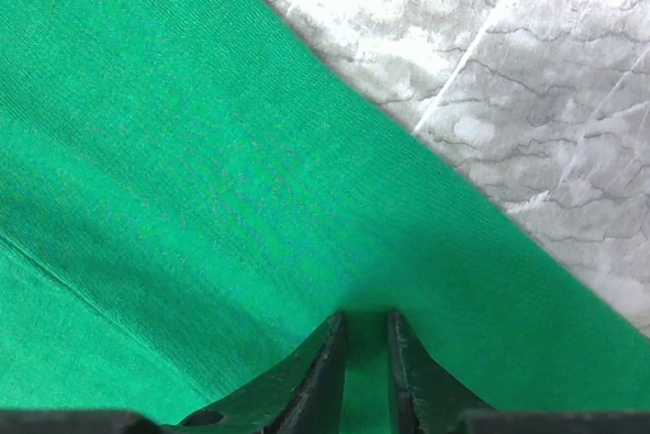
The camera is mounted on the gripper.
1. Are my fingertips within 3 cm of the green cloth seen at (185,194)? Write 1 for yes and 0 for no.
0
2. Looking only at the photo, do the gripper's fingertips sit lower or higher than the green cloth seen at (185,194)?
lower
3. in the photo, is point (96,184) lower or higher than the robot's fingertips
higher
